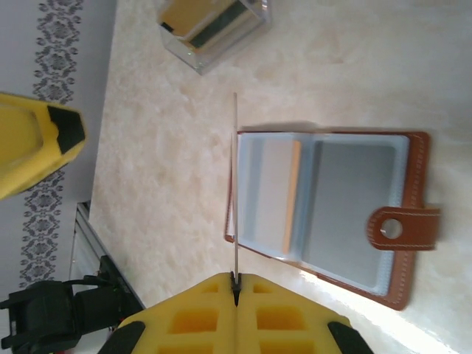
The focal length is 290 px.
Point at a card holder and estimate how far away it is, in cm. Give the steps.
Position in the image: (323, 197)
Endpoints: (338, 132), (338, 285)
Size in pixels = 285 - 132 = 153 px
True size: about 10.1 cm
Distance from the camera = focal length * true size / size in pixels = 290 * 10.1 / 153 = 19.1 cm
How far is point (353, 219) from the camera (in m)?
0.181
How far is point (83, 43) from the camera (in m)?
0.587
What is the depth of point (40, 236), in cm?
65.3
